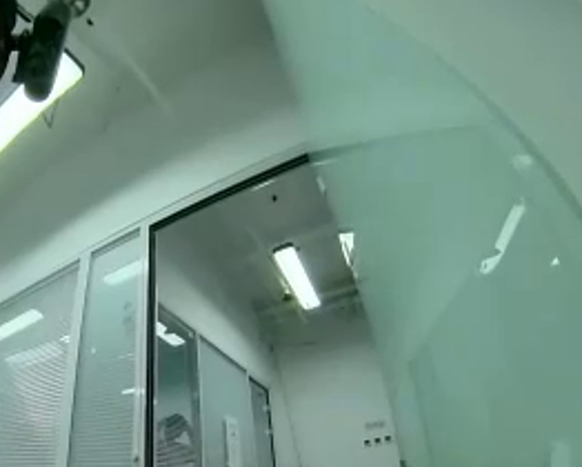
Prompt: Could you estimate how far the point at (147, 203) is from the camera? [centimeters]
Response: 168.3

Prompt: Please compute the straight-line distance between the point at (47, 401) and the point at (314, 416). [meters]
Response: 3.422

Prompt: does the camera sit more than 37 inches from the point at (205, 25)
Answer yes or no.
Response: yes

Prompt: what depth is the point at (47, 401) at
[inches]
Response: 44.9

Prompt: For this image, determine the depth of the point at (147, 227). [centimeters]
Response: 157.4

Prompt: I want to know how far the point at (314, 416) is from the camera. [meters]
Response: 3.863

